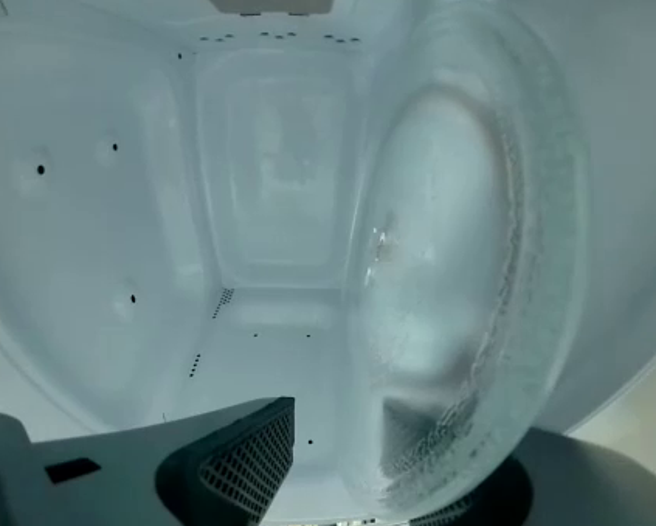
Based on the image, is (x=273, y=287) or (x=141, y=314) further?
(x=273, y=287)

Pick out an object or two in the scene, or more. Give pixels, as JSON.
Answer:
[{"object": "clear glass plate", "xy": [453, 233]}]

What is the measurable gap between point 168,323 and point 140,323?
39 millimetres

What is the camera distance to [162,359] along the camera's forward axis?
0.619 ft

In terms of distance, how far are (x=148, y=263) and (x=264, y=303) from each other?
5.97 inches

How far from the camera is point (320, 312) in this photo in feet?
0.983

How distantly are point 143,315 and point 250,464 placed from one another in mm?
194

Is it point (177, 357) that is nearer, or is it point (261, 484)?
point (261, 484)

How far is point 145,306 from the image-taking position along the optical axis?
0.622ft

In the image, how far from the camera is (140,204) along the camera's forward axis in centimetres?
18.8

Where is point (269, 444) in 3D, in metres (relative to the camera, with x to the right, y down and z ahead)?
(-0.023, 0.067, 0.071)

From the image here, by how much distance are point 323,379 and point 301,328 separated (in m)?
0.076

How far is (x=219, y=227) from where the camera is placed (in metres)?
0.291

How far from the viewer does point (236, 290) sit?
0.320 meters

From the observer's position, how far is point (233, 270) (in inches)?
12.54

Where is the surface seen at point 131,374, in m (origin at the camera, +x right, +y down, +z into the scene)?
(-0.166, 0.088, 0.149)

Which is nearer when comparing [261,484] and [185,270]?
[261,484]

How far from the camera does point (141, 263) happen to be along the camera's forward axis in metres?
0.192
